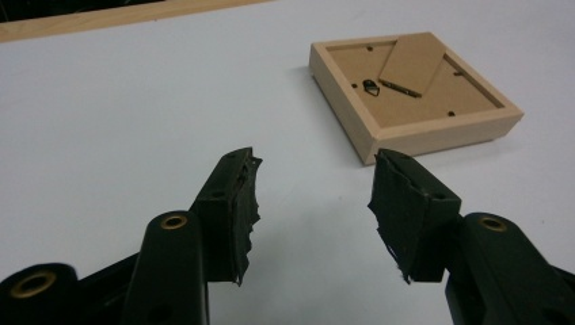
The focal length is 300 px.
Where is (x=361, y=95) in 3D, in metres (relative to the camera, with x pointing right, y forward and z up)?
(0.054, 0.216, 0.050)

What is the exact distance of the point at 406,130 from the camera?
7.50 inches

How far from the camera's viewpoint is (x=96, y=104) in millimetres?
234

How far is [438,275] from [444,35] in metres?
0.346

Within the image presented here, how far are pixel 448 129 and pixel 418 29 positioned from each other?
20.8 centimetres

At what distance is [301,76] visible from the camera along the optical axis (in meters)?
0.273

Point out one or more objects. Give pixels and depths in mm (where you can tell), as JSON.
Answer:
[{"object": "small metal hanger", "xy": [370, 85]}, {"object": "folding stand", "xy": [412, 64], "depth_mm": 239}]

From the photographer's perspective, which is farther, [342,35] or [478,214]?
[342,35]

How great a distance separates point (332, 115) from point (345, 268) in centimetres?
12.6

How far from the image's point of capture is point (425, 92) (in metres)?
0.221

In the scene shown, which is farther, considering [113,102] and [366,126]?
[113,102]

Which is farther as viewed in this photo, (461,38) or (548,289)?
(461,38)

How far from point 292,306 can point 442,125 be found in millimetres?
149

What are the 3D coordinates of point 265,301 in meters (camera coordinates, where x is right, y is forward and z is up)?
(-0.011, 0.147, -0.070)

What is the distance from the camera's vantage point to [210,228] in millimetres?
75

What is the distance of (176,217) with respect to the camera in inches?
2.85

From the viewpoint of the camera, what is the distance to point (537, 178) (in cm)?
20.9

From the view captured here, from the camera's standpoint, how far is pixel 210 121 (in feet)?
0.752
